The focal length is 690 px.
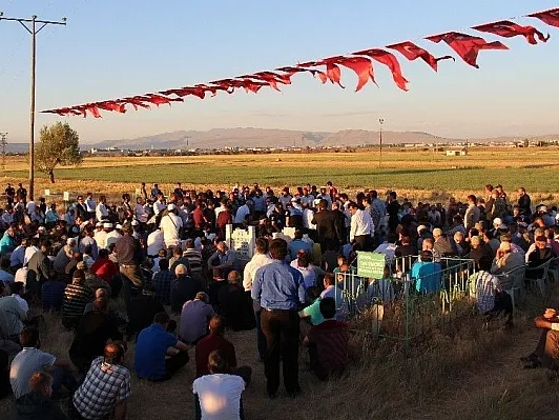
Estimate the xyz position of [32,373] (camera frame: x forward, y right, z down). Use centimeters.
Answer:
(680, -247, 163)

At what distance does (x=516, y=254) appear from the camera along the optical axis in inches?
420

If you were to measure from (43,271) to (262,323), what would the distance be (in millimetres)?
5631

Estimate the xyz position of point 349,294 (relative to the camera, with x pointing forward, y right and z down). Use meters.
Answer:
(9.80, 1.00, 1.20)

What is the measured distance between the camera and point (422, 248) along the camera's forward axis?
1133cm

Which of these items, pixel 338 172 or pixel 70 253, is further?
pixel 338 172

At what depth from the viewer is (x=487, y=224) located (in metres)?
15.2

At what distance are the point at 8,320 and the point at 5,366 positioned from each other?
1.33 m

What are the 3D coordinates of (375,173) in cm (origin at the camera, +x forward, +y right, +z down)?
(6676, 933, -357)

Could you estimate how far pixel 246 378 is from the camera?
738cm

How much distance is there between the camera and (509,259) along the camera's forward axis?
10.6 metres

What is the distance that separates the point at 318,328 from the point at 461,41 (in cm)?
348

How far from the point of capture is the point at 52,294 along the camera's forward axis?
10805 mm

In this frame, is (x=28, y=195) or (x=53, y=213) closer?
(x=53, y=213)

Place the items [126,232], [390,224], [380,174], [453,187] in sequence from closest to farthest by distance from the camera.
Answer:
[126,232], [390,224], [453,187], [380,174]

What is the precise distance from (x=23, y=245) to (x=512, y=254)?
8744mm

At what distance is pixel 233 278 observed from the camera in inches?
385

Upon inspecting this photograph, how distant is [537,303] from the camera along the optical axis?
10951mm

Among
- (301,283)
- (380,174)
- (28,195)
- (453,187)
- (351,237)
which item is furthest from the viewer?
(380,174)

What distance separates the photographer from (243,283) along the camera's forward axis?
33.0 ft

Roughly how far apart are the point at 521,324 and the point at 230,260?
490cm

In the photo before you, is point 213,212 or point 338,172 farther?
point 338,172

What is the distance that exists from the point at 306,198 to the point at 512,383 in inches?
488
